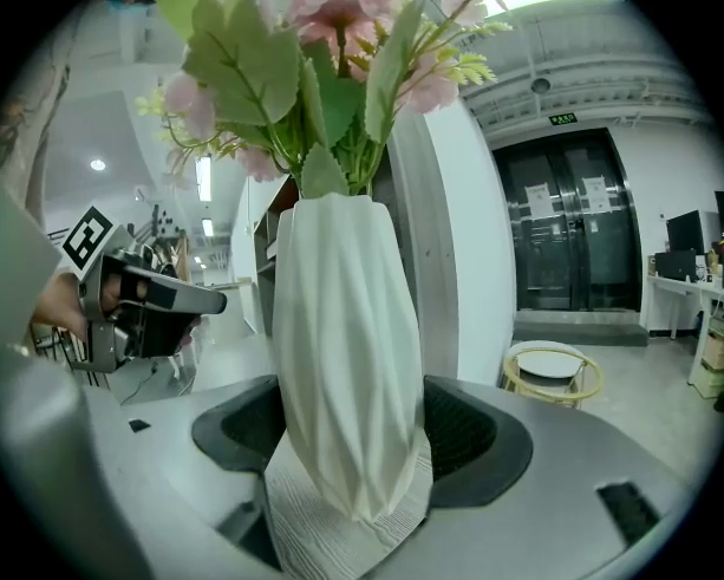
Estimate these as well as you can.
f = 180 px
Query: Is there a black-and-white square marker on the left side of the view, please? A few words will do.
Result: Yes, there is.
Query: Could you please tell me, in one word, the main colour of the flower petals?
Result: Pink
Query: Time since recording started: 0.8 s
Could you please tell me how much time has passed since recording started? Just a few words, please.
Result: 0.8 seconds
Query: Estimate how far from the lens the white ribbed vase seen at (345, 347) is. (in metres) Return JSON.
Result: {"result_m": 0.059}
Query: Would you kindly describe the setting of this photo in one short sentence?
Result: It is an indoor room that looks like an office or workspace.
